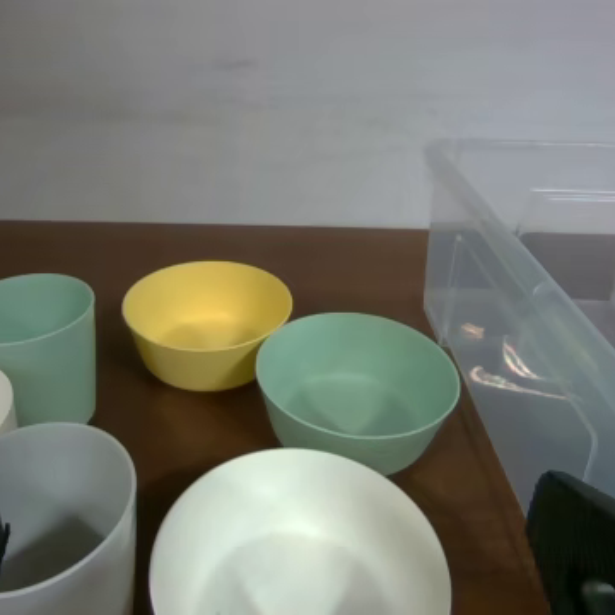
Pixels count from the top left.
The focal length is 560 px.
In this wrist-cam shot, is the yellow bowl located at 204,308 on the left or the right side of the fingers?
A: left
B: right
A

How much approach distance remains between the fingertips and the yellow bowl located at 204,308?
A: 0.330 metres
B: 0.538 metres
A

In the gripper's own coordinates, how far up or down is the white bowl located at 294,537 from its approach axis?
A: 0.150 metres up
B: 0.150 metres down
B

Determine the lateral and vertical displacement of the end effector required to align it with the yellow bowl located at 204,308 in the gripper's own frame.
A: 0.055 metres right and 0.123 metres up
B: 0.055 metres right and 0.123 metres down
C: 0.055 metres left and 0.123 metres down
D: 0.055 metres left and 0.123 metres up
C

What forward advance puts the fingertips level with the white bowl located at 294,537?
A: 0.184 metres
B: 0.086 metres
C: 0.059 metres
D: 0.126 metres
D

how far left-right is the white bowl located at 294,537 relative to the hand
0.012 metres right

